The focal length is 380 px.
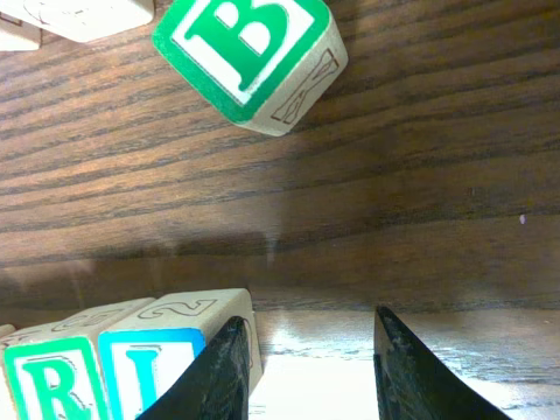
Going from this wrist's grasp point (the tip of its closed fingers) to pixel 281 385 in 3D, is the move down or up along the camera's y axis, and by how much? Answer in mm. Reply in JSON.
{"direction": "down", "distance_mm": 20}

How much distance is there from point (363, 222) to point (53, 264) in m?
0.11

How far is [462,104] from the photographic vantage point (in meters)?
0.09

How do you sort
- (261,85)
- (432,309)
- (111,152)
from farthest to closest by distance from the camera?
(111,152) > (432,309) > (261,85)

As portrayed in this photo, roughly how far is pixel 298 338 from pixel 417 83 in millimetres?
80

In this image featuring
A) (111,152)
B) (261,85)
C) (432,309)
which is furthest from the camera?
(111,152)

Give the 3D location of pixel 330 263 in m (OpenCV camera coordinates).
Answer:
(0.015, 0.015, 0.108)

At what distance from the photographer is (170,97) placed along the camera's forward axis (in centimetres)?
11.7

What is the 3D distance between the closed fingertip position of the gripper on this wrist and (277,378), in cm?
2.9

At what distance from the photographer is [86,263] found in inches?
5.22

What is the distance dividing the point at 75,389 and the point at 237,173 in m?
0.07

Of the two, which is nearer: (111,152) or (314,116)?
(314,116)

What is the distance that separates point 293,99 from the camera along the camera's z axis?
8.9cm

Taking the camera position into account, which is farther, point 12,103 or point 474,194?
point 12,103

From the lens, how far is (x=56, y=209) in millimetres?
134

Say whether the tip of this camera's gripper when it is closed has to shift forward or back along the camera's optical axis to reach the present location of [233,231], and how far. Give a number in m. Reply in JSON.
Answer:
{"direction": "forward", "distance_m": 0.021}

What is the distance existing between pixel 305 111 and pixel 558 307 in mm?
83

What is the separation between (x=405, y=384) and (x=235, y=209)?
6.8 centimetres

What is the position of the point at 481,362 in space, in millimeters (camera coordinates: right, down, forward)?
(55, 41, 99)

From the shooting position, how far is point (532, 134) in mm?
90

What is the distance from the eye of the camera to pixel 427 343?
0.338 feet

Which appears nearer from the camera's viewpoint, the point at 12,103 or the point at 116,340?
the point at 116,340

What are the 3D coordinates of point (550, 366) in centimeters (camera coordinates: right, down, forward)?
(7.1, 4.1, 9.5)

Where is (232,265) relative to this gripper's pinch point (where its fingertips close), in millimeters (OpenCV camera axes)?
(-19, -17, 22)

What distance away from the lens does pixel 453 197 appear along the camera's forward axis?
0.319 feet

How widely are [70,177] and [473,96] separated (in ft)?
0.42

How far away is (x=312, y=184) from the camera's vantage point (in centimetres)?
10.8
